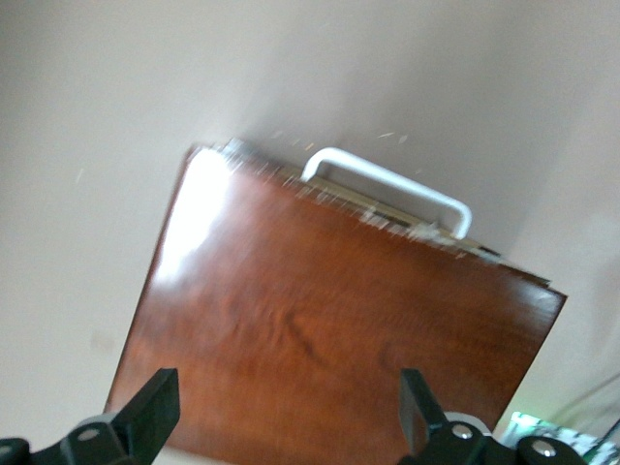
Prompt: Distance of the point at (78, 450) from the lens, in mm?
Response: Approximately 98 millimetres.

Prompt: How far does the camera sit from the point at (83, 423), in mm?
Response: Approximately 107 millimetres.

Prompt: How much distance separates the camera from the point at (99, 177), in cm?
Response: Approximately 46.8 centimetres.

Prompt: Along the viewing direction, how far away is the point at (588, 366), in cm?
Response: Approximately 59.4 centimetres.

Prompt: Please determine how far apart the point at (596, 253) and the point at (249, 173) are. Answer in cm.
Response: Approximately 54.3 centimetres.

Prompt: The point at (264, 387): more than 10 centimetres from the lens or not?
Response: Yes.

